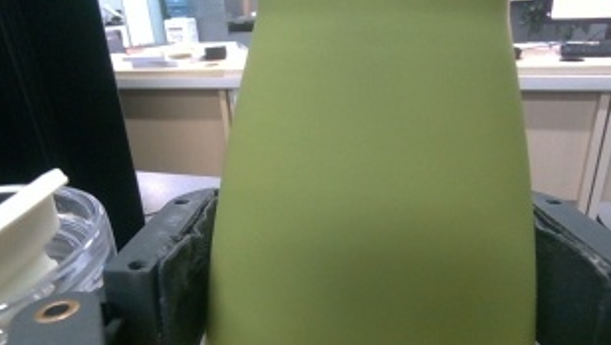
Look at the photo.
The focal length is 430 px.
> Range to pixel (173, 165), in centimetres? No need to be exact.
174
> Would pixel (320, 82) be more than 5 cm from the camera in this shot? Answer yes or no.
Yes.
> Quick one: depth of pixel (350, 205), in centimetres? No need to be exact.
7
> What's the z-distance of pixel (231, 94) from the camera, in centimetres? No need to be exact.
154
